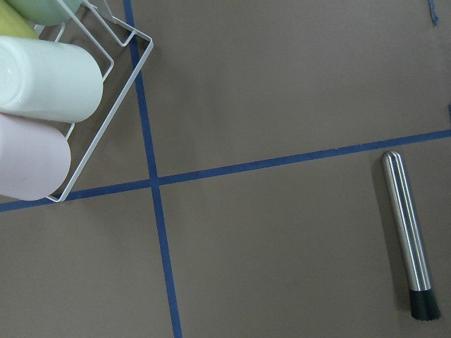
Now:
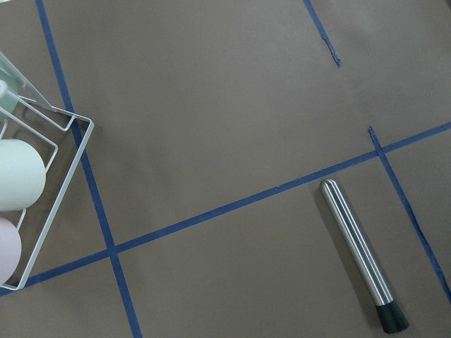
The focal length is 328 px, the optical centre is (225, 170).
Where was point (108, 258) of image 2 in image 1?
[150, 188]
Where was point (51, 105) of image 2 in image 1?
[112, 15]
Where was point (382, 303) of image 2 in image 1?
[418, 289]
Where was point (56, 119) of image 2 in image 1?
[115, 32]
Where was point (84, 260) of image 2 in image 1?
[125, 185]
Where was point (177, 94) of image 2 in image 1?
[247, 26]
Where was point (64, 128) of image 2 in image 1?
[123, 43]
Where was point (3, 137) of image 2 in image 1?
[59, 41]
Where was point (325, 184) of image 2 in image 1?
[388, 156]
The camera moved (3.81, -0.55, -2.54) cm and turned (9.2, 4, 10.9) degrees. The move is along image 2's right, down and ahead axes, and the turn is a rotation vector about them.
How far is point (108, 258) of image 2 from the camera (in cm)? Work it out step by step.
In image 1: (150, 188)
Lens distortion: small
With the camera's turn undone = (150, 188) rotated by (-9.2, -4, -10.9) degrees = (133, 259)
Parallax in x = 133 - 108 = 25 px
Pixels from centre = 133 - 225 = -92 px
Depth = (focal length * move right - pixels from centre * move ahead) / parallax = (328 * 3.81 - (-92) * (-2.54)) / 25 = (1249.68 - 233.68) / 25 = 1016 / 25 = 40.6 cm
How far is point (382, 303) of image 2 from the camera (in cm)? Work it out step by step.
In image 1: (418, 289)
Lens distortion: small
With the camera's turn undone = (418, 289) rotated by (-9.2, -4, -10.9) degrees = (424, 307)
Parallax in x = 424 - 382 = 42 px
Pixels from centre = 424 - 225 = 199 px
Depth = (focal length * move right - pixels from centre * move ahead) / parallax = (328 * 3.81 - 199 * (-2.54)) / 42 = (1249.68 - (-505.46)) / 42 = 1755.14 / 42 = 41.8 cm
